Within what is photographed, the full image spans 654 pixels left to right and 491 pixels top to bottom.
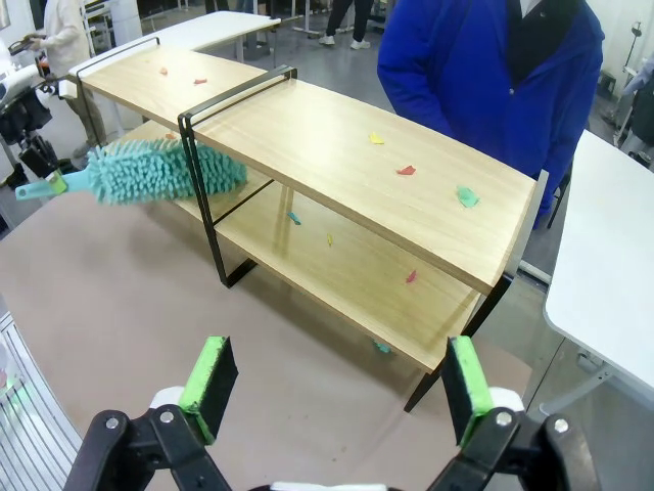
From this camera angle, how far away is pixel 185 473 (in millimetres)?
73

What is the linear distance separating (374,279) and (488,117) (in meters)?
0.374

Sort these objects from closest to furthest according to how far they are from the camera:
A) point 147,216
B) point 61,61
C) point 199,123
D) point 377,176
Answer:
point 377,176 → point 199,123 → point 147,216 → point 61,61

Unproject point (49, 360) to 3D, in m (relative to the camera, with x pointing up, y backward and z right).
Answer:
(-0.207, -0.545, -0.533)

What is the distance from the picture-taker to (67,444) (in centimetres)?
45.5

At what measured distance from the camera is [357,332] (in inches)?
25.31

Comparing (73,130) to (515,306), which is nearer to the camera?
(515,306)

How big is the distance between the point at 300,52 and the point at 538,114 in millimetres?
3518

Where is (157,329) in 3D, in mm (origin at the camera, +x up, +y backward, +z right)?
(-141, -617, -311)

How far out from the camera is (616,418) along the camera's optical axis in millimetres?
1264

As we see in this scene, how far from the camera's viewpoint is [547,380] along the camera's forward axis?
140.8 cm

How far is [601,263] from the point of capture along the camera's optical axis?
796 millimetres

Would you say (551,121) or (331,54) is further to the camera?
(331,54)

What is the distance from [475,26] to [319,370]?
25.21 inches

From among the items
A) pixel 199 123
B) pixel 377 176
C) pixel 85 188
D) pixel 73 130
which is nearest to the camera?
pixel 377 176

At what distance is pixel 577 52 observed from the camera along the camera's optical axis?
1.493 feet

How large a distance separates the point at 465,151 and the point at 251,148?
25.8 cm

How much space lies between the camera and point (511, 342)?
5.043 ft

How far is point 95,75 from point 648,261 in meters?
1.503

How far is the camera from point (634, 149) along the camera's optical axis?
2.116 m

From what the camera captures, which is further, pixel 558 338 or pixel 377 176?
pixel 558 338

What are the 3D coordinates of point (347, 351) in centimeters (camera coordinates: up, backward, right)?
(-16.9, -61.7, 3.4)

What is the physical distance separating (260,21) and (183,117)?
1949mm
